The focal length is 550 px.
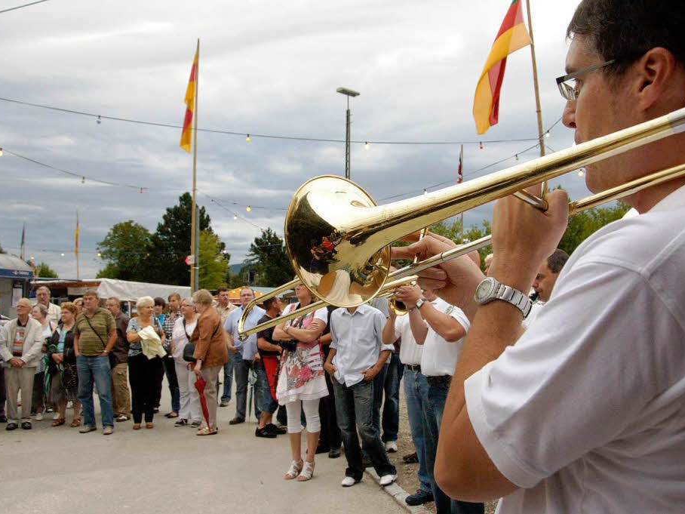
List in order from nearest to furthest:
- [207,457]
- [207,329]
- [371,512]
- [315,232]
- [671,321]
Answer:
[671,321]
[315,232]
[371,512]
[207,457]
[207,329]

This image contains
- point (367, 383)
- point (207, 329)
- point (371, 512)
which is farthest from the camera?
point (207, 329)

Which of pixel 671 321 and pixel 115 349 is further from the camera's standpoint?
pixel 115 349

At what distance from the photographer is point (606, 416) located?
32.1 inches

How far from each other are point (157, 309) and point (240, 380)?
338 cm

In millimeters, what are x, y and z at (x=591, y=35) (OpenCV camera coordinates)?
(494, -438, 1095)

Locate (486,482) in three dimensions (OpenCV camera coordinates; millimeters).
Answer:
(245, 384, 940)

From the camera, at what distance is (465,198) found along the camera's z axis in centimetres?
108

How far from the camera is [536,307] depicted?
3787 millimetres

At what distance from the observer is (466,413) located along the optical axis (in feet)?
3.14

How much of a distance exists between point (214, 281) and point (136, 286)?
97.3ft

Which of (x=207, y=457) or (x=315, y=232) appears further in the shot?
(x=207, y=457)

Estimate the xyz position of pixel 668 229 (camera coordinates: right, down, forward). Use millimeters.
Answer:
(480, -41, 812)

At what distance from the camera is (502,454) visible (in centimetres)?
88

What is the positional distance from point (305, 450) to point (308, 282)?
585 centimetres

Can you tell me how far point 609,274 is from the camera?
0.81 meters

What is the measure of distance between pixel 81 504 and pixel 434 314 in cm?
393

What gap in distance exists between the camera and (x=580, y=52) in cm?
112

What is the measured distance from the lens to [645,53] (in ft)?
3.26

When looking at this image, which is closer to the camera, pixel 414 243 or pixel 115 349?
pixel 414 243

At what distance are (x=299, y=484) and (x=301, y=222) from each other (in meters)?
4.78

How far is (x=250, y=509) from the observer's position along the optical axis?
505 centimetres

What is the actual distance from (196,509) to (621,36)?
5.27 metres
